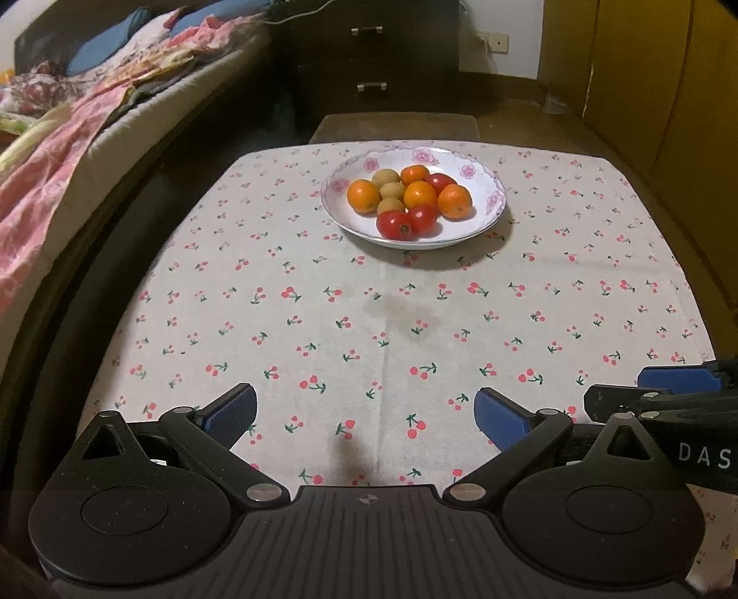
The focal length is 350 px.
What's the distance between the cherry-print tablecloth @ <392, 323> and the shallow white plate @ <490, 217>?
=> 13.8 cm
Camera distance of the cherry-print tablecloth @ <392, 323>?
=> 27.6 cm
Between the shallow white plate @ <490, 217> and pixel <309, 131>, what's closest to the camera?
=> The shallow white plate @ <490, 217>
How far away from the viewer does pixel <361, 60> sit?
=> 87.6 cm
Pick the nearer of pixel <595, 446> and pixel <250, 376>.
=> Pixel <595, 446>
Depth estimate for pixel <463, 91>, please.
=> 124.9 cm
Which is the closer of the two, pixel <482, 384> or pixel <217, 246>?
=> Pixel <482, 384>
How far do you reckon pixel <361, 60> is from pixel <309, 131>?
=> 31.5 cm
